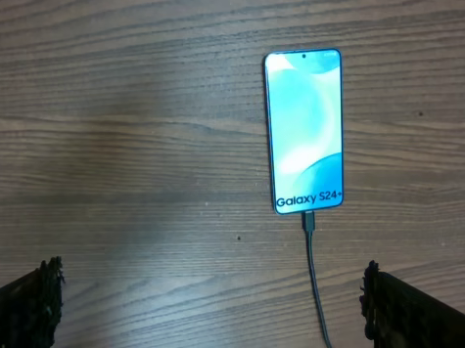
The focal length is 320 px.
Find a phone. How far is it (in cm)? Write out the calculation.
Pixel: (302, 70)
Opposite edges: (302, 50), (308, 210)
Apparent span = sqrt((308 - 302)**2 + (210 - 50)**2) = 160 px
Actual span ~ 15.6 cm
Depth = focal length * actual span / apparent span = 320 * 15.6 / 160 = 31.2 cm
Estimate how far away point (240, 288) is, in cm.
34.3
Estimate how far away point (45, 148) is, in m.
0.29
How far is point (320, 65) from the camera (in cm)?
29.8
